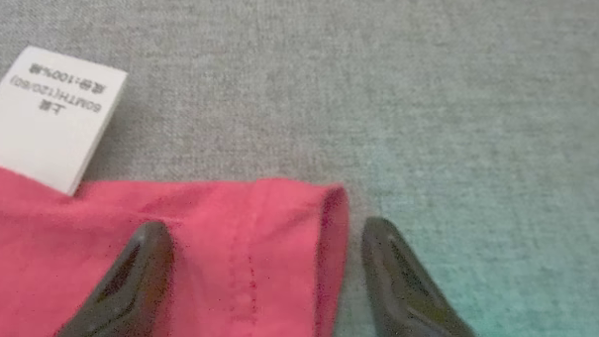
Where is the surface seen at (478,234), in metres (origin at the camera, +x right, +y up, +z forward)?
(0.038, -0.014, 0.106)

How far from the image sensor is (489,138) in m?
0.119

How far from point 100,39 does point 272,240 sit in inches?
3.02

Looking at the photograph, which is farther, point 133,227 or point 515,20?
point 515,20

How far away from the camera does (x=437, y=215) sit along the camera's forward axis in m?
0.107

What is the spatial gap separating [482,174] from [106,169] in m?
0.085

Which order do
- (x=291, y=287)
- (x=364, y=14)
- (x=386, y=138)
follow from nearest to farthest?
(x=291, y=287), (x=386, y=138), (x=364, y=14)

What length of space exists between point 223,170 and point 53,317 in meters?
0.046

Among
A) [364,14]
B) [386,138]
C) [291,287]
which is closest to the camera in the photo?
[291,287]

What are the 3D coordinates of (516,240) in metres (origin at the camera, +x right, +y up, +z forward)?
(0.045, -0.015, 0.105)

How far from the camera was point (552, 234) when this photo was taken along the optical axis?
10.7cm

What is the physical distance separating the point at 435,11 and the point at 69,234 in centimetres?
11.1

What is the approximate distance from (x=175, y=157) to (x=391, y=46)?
0.064 m

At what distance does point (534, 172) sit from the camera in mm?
114

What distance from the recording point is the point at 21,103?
4.26 inches

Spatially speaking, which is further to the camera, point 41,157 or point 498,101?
point 498,101

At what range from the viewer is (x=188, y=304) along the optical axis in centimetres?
9.2

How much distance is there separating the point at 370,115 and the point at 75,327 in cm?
8.0

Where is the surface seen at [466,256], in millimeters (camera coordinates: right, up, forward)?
(34, -18, 103)

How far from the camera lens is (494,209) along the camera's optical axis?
10.9cm

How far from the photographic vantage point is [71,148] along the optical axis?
104mm

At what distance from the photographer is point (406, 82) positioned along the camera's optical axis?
126 millimetres
